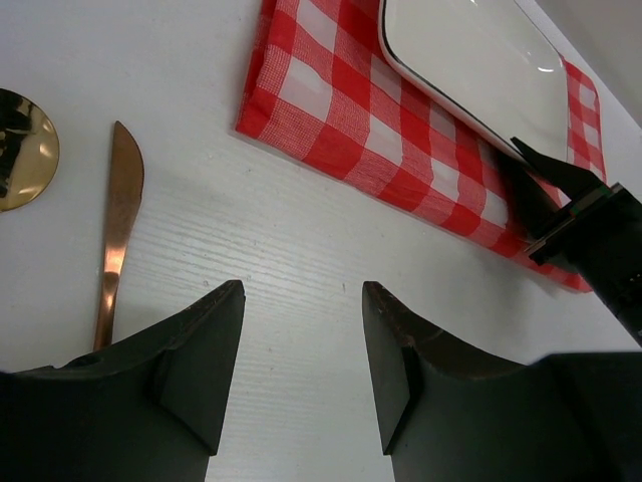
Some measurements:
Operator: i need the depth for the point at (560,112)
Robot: The point at (560,112) has a depth from the camera of 42.5 cm.
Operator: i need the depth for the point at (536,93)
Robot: The point at (536,93) has a depth from the camera of 40.2 cm.
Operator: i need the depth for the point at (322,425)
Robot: The point at (322,425) has a depth from the camera of 23.0 cm.
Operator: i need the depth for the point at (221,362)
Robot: The point at (221,362) has a depth from the camera of 11.6 cm.
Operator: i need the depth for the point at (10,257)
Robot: The point at (10,257) has a depth from the camera of 15.8 cm.
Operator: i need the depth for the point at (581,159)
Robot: The point at (581,159) has a depth from the camera of 44.7 cm.
